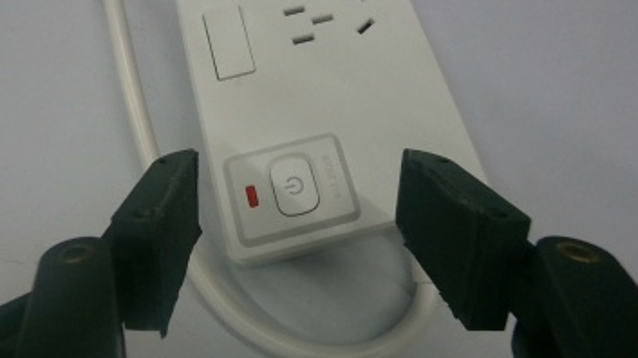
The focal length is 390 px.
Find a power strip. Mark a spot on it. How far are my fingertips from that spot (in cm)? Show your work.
Where the fingertips would meet: pixel (294, 178), depth ≈ 11.2 cm
Power strip: pixel (320, 87), depth ≈ 13.3 cm
Ahead = object depth − fingertip depth = 13.3 − 11.2 = 2.1 cm
Right of the fingertips ≈ 1.1 cm
Down from the fingertips ≈ -2.9 cm
Straight-line distance = √(ahead² + right² + down²) = √(2.1² + 1.1² + (-2.9)²) = 3.7 cm
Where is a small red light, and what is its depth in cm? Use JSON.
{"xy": [252, 194], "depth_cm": 12.2}
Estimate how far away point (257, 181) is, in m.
0.12
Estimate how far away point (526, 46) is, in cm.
16.2
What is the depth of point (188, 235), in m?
0.09
